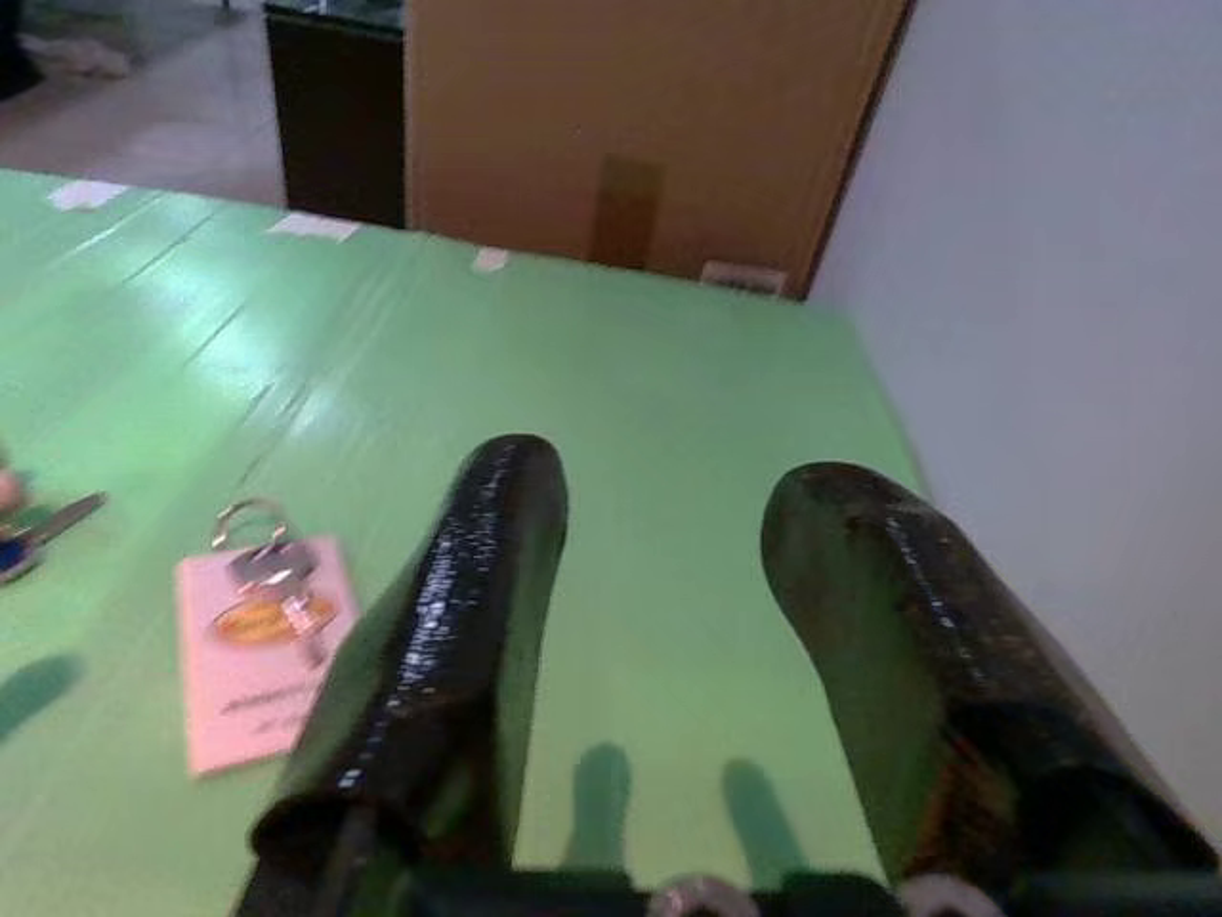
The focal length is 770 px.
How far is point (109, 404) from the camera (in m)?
0.325
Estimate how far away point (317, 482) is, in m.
0.302
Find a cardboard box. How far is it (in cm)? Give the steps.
Position in the image: (655, 134)
Edges: (409, 148), (854, 148)
Apparent span = 854 - 409 = 445 px
Actual span ~ 32.5 cm
Distance = focal length * actual span / apparent span = 770 * 32.5 / 445 = 56.2 cm
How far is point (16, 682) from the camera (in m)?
0.220
